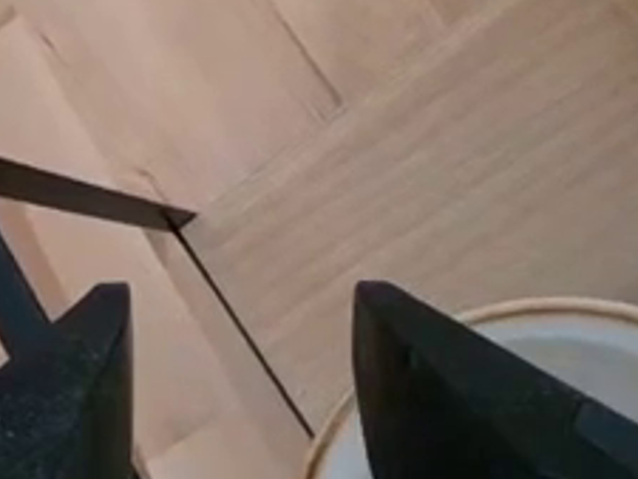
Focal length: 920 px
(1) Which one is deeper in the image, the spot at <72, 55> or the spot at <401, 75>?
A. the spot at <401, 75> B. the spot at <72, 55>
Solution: B. the spot at <72, 55>
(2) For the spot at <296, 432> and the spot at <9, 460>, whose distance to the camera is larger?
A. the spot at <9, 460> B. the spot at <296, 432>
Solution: B. the spot at <296, 432>
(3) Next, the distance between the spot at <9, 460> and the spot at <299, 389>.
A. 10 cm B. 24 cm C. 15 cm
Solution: B. 24 cm
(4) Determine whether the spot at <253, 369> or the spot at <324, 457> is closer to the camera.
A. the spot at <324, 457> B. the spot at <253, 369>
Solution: A. the spot at <324, 457>
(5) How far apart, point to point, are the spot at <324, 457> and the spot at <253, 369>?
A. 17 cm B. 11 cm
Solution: A. 17 cm
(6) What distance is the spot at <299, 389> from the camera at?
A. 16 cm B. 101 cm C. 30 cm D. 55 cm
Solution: C. 30 cm
